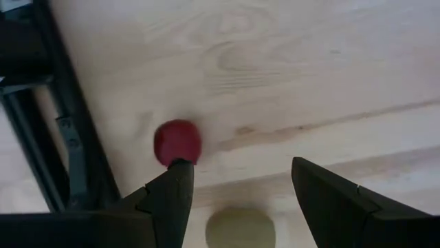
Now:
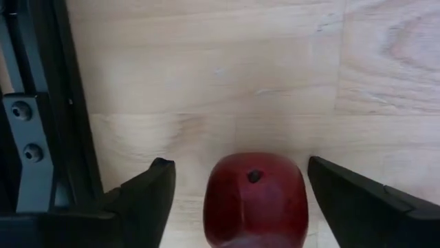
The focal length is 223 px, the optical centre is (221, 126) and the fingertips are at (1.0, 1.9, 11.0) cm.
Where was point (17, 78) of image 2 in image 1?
[59, 109]
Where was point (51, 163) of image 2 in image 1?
[82, 147]
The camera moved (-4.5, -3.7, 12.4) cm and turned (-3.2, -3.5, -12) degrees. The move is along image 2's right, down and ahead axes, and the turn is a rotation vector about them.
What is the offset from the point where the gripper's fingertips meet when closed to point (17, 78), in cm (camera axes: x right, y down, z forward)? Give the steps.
Match in image 1: (59, 109)
Lens distortion: small
Corrected for the turn = (59, 109) rotated by (3.2, 3.5, 12) degrees = (85, 66)
Disparity in x = 85 - 17 = 68 px
Pixels from centre = 85 - 221 = -136 px
Depth = (focal length * move right - pixels from centre * move ahead) / disparity = (223 * (-4.5) - (-136) * 12.4) / 68 = (-1003.5 - (-1686.4)) / 68 = 682.9 / 68 = 10.0 cm
Right of the camera ~ -9.3 cm
Down from the camera ~ -2.2 cm
Offset = (right, down, depth) - fingertips = (-9.3, -2.2, 10.0) - (1.0, 1.9, 11.0) = (-10.3, -4.1, -1.0) cm
Is that point where the fingertips would close? no
